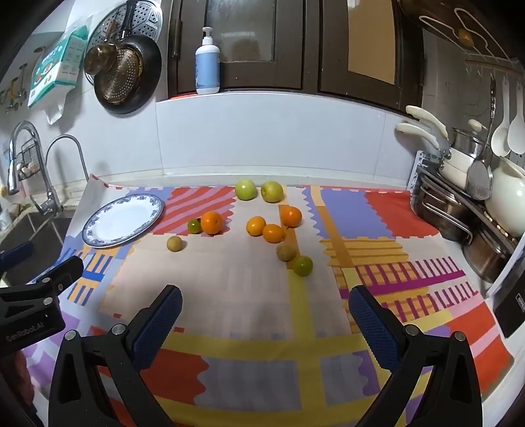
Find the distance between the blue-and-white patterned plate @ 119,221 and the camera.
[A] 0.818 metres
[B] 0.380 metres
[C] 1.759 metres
B
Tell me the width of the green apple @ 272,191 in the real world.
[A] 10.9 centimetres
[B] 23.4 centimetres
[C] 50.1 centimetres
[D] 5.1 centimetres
D
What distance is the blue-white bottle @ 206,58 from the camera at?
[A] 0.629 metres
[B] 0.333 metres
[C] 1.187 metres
B
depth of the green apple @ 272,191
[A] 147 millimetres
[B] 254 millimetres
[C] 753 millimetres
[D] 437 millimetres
D
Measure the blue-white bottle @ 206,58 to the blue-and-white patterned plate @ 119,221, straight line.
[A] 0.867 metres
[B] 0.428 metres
B
